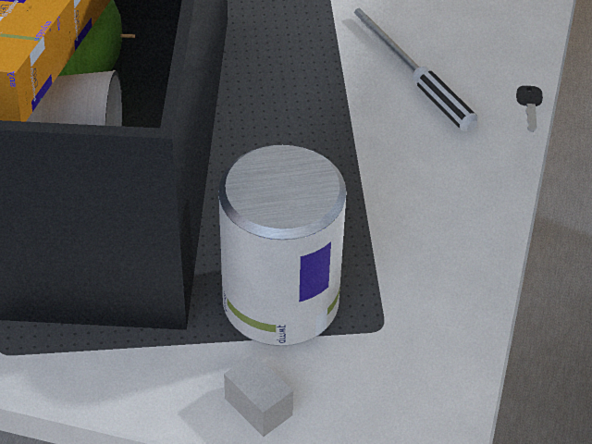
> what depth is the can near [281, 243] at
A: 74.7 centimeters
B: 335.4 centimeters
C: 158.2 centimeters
A
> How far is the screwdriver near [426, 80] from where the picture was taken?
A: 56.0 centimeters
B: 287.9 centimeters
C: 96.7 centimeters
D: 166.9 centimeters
C
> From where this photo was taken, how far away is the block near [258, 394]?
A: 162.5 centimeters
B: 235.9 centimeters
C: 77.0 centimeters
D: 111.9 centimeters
C
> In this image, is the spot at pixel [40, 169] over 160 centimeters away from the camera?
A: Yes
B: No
B
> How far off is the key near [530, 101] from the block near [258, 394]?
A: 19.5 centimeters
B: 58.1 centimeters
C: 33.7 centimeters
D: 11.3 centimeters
C
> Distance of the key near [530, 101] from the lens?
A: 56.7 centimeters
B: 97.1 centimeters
B
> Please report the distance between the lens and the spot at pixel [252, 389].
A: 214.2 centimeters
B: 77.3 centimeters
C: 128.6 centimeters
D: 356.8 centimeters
B
